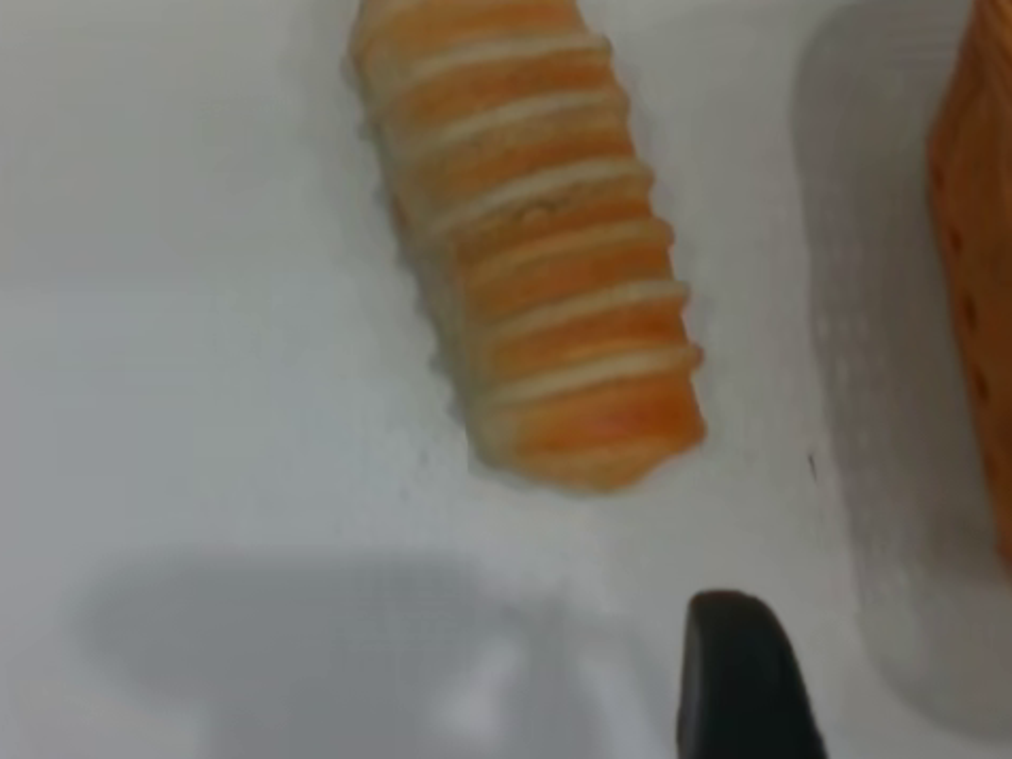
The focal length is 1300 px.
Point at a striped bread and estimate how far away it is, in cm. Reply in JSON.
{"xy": [519, 181], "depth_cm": 30.8}
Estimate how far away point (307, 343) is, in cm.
33.5
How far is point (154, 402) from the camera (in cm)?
32.6
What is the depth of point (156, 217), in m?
0.34
